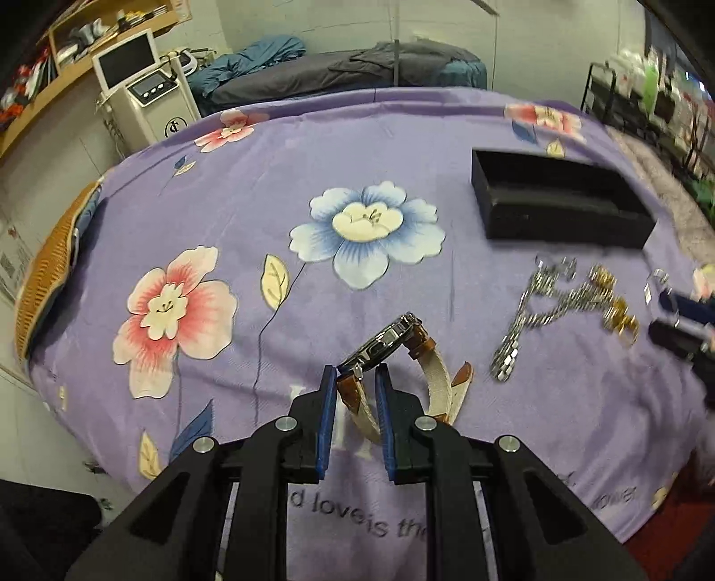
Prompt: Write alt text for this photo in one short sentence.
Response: A gripper reaches toward a watch on a purple floral cloth, with metal jewelry and an open black box nearby.

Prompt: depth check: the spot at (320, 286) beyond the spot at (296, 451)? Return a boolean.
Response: True

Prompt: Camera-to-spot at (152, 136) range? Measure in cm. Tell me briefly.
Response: 82.9 cm, roughly.

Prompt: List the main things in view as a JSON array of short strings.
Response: ["wristwatch with a light strap", "silver and gold metal jewelry or watch bands", "black open box", "purple floral cloth", "black and blue gripper jaws", "white machine with a screen", "wooden shelf", "dark bedding", "green bottle"]

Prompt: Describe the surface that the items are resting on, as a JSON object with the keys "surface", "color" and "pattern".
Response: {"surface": "cloth", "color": "purple", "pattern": "large red and blue flowers with leaves and some printed text"}

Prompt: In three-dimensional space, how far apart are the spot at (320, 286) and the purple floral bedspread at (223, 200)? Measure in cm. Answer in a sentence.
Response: They're about 21.0 cm apart.

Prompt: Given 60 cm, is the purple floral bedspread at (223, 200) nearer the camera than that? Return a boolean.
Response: True

